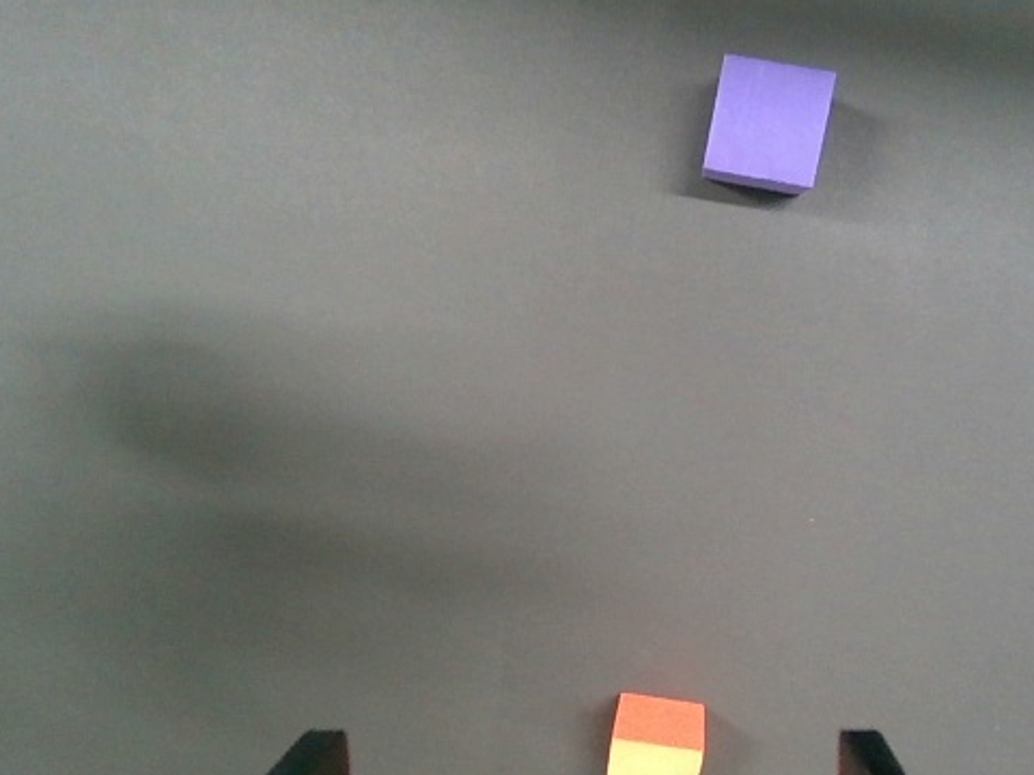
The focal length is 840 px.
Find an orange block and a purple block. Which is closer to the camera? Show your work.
Orange block: at (653, 761), depth ≈ 54.6 cm
Purple block: at (772, 123), depth ≈ 45.2 cm
Depths: 45.2 < 54.6
Closer to the camera: purple block
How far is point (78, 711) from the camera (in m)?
0.638
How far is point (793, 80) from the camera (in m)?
0.447
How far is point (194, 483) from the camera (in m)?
0.587
